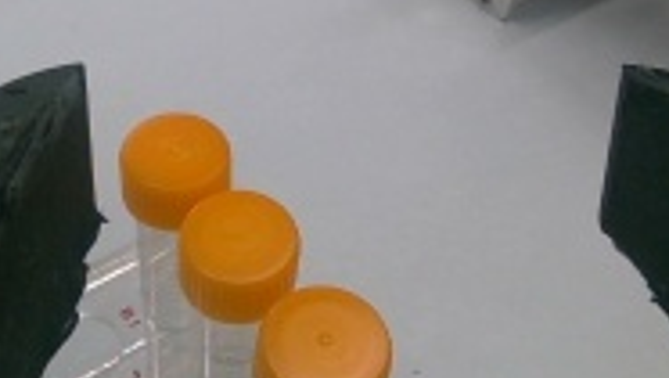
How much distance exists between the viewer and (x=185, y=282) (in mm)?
133

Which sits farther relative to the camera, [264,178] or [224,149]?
[264,178]

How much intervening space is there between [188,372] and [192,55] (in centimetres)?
20.0

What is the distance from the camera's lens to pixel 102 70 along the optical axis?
326 mm

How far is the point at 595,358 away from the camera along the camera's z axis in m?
0.269

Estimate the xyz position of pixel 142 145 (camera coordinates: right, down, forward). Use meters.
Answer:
(-0.036, -0.008, 0.142)

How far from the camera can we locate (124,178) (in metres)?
0.141

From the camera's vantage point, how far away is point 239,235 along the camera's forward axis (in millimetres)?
132

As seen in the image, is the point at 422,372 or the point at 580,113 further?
the point at 580,113

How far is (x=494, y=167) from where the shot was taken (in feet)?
1.048

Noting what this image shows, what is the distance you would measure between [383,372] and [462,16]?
0.291 metres

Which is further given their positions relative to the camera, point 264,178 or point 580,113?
point 580,113

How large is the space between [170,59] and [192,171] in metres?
0.208

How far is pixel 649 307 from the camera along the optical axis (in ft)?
0.934

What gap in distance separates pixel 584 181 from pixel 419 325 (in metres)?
0.101

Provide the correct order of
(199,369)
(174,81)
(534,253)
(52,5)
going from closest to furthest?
(199,369) → (534,253) → (174,81) → (52,5)

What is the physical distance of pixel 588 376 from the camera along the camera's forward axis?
0.264 metres

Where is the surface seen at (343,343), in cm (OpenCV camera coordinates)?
(0.1, 2.3, 12.2)

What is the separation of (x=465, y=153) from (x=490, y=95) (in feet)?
0.130

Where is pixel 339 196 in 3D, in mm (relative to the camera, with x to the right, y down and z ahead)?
(1, 2, 298)

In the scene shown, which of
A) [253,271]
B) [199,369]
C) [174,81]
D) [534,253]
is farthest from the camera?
[174,81]

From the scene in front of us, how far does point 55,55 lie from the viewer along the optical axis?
1.077ft
